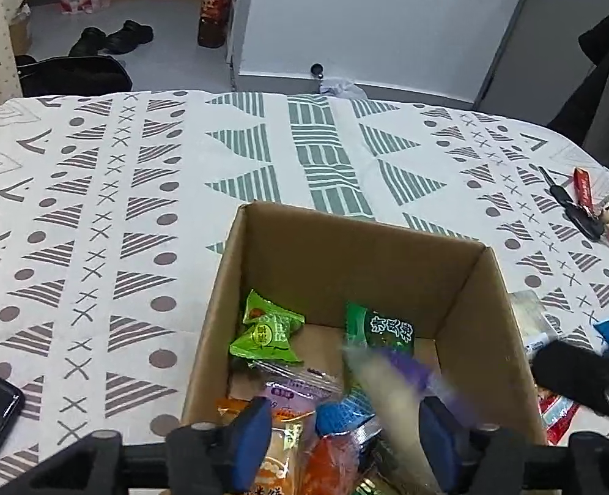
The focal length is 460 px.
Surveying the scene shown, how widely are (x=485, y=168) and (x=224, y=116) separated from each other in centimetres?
32.2

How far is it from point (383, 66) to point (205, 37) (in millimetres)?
759

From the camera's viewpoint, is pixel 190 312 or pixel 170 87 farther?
pixel 170 87

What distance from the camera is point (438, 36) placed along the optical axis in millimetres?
1471

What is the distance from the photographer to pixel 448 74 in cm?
159.7

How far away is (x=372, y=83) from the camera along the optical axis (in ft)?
5.248

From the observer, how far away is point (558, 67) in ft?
4.040

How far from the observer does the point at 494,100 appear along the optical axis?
1.587 meters

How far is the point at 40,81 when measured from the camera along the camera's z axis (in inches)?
37.93

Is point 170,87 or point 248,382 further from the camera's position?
point 170,87

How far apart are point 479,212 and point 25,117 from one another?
550 mm

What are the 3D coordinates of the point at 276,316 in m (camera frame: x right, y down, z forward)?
(-0.018, 0.043, 0.284)

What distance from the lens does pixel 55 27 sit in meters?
1.842

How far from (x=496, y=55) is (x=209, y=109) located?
144.1 centimetres

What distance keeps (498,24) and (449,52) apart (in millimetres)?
223

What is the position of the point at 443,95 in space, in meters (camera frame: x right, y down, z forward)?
(0.530, -0.606, 1.661)

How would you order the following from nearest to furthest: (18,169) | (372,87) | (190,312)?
1. (190,312)
2. (18,169)
3. (372,87)

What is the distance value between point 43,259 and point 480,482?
0.371 metres

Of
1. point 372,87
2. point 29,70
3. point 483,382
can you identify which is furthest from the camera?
point 372,87

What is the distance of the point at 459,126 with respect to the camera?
0.596 m

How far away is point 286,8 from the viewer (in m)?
1.348

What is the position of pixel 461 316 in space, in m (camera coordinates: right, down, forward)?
(0.103, 0.044, 0.284)

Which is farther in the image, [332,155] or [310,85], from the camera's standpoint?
[310,85]
